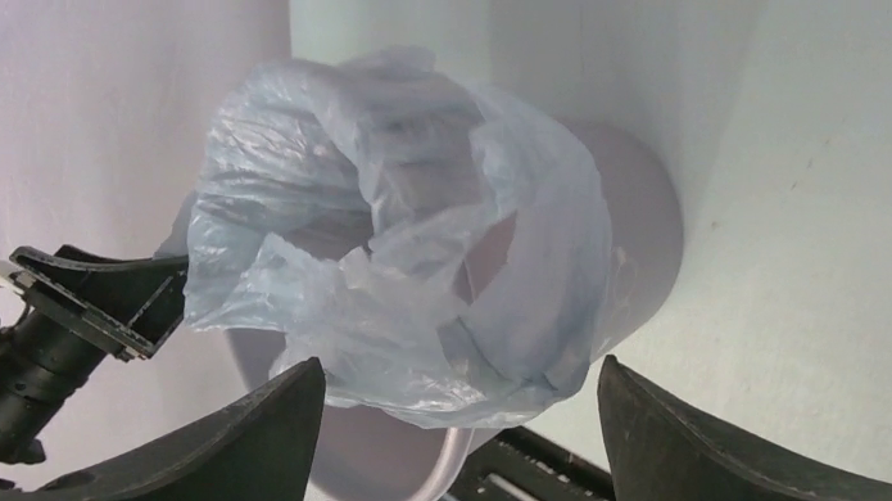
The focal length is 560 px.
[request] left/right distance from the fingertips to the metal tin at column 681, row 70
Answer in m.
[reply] no metal tin in view
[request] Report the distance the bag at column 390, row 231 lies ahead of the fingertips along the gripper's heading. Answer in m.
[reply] around 0.083m
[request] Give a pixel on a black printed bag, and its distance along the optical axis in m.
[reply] not in the image
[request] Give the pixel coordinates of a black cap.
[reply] no black cap in this image
